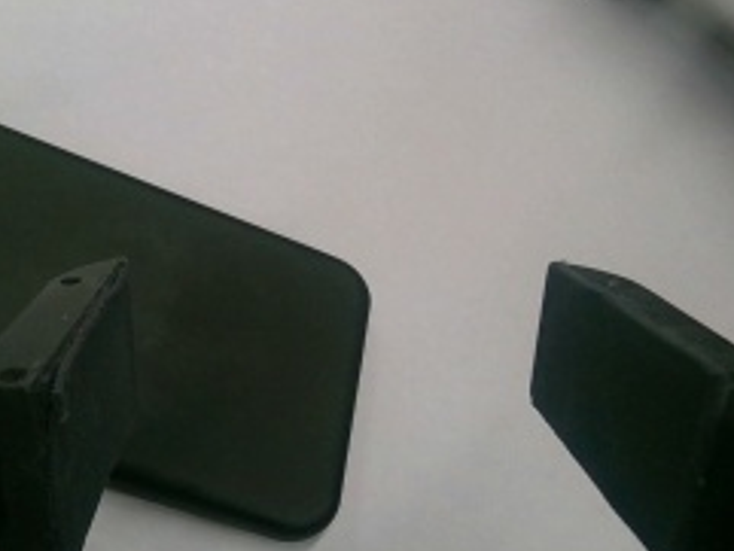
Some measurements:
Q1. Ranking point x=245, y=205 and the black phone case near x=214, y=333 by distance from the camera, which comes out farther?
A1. point x=245, y=205

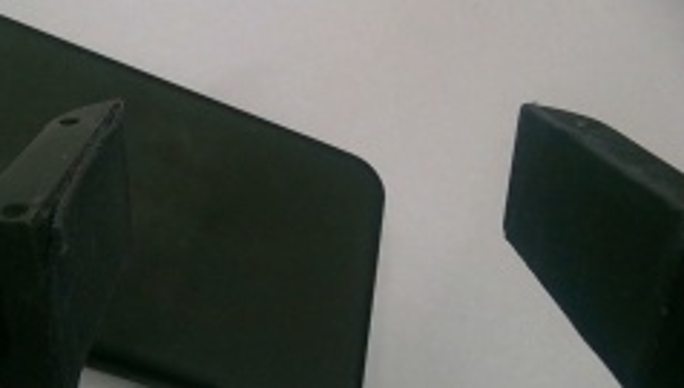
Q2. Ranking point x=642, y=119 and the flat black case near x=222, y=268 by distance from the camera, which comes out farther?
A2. point x=642, y=119

